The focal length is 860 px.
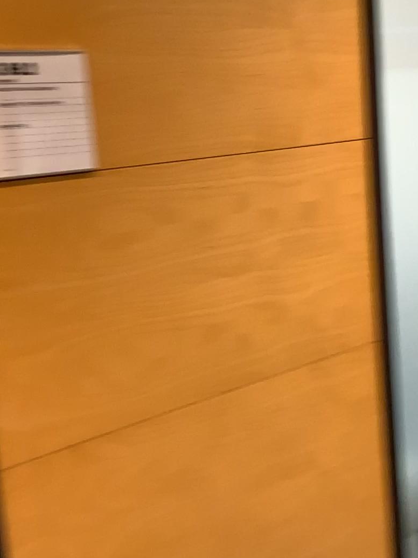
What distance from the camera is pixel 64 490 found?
5.28 ft

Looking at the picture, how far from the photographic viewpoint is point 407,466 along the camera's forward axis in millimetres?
2412

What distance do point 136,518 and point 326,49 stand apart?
1.14 metres

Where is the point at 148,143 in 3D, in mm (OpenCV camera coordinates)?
(-118, -267, 1683)

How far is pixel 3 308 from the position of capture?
4.89ft

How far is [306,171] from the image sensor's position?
6.55ft

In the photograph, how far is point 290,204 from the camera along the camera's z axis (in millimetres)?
1969

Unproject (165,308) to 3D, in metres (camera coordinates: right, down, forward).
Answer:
(-0.09, 0.06, 1.74)

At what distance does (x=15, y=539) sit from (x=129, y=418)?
0.31 metres

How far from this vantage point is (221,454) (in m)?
1.88

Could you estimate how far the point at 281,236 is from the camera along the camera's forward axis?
1.96 metres

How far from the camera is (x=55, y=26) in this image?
1515 millimetres

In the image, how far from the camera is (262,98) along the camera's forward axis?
1.88 meters

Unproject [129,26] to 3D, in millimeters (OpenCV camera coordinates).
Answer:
(-153, -483, 1627)
